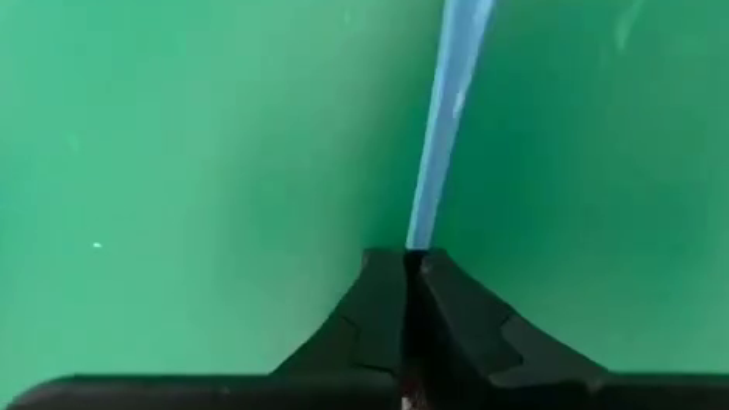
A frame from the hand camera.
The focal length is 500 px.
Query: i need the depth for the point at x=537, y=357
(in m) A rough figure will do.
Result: 0.06 m
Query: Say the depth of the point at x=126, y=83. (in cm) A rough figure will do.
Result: 10 cm
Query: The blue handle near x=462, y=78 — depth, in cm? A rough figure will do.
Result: 9 cm
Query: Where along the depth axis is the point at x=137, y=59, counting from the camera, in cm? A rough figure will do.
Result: 10 cm
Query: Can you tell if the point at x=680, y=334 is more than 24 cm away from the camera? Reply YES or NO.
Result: NO
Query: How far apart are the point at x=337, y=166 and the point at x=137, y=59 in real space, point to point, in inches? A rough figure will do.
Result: 2 in
